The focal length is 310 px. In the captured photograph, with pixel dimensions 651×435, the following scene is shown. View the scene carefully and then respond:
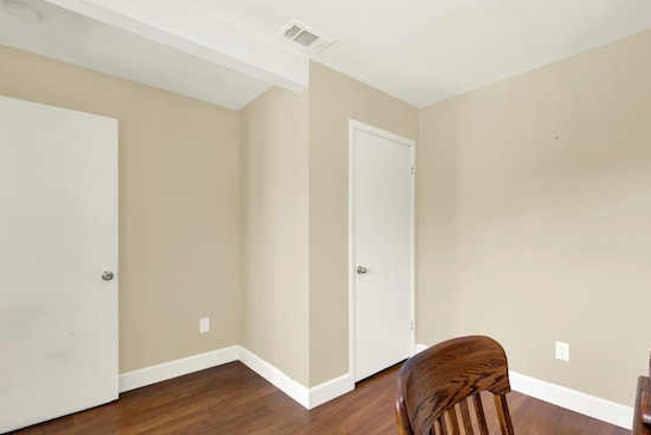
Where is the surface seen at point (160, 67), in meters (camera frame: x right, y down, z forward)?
(-1.17, -1.07, 2.34)

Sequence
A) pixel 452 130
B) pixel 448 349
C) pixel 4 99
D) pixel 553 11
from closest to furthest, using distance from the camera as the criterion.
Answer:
pixel 448 349 < pixel 553 11 < pixel 4 99 < pixel 452 130

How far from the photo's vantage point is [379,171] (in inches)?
103

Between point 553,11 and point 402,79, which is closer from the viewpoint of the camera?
point 553,11

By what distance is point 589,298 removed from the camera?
190 centimetres

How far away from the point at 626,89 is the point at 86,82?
356 centimetres

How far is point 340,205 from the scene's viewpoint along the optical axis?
2334 mm

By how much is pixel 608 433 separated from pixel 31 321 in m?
3.57

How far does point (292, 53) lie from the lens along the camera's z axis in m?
2.13

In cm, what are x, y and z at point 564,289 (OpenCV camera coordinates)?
(163, 49, 201)

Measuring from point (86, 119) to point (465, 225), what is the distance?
9.51ft

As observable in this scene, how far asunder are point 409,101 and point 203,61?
67.2 inches

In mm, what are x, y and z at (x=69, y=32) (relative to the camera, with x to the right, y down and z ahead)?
(-1497, -1082, 1968)

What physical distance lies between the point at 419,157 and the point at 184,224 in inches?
86.5

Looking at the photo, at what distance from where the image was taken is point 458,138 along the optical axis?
8.66ft

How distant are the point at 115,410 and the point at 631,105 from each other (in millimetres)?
3830

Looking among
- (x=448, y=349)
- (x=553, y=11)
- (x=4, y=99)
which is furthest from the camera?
(x=4, y=99)

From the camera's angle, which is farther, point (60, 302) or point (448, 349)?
point (60, 302)

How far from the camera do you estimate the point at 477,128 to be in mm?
2516

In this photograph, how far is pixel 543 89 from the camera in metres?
2.17

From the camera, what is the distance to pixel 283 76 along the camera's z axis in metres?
2.08

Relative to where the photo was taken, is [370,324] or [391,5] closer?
[391,5]

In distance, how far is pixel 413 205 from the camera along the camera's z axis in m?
2.89
